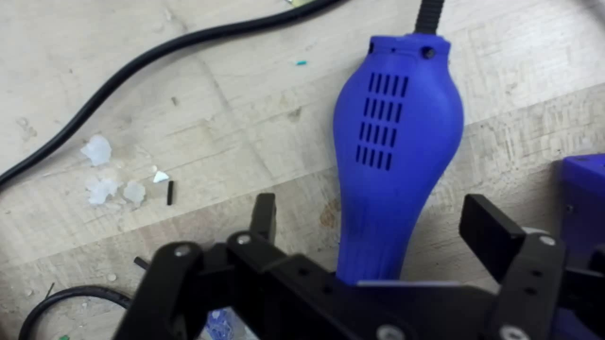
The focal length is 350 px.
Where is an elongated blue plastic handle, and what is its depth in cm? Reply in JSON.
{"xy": [398, 114], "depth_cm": 13.7}
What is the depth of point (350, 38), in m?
0.166
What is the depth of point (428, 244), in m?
0.198
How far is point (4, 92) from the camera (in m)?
0.177
